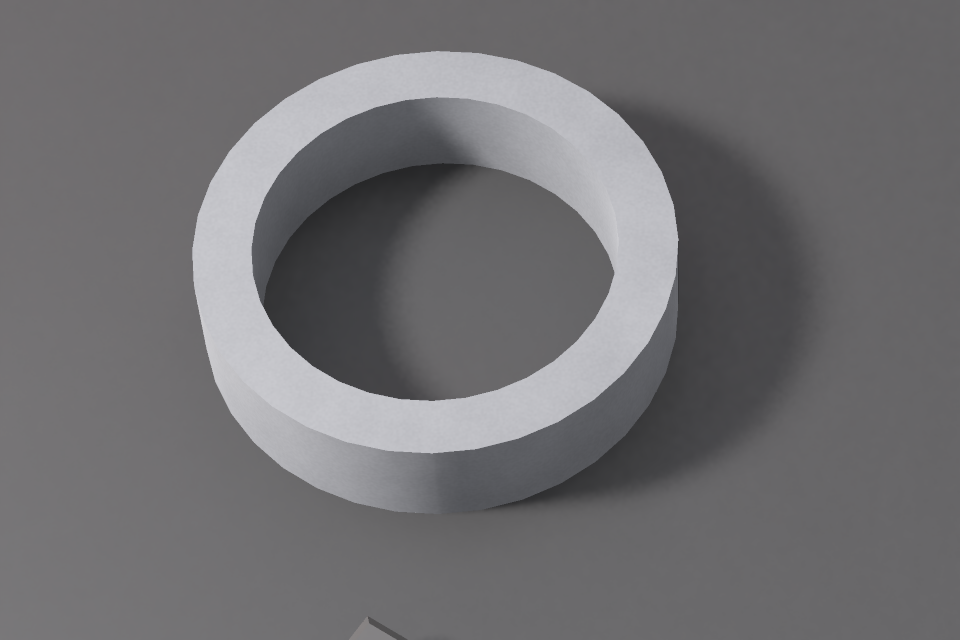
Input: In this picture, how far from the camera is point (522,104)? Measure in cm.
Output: I'd estimate 76.9 centimeters.
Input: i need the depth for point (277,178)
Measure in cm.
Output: Somewhere near 76.2 centimeters.
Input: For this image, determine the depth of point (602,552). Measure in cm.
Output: Around 73.6 centimeters.
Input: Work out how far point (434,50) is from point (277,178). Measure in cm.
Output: Just about 6.4 centimeters.
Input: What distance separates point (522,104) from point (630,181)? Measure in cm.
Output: roughly 3.0 centimeters
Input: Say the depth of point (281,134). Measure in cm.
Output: That's 76.7 centimeters.
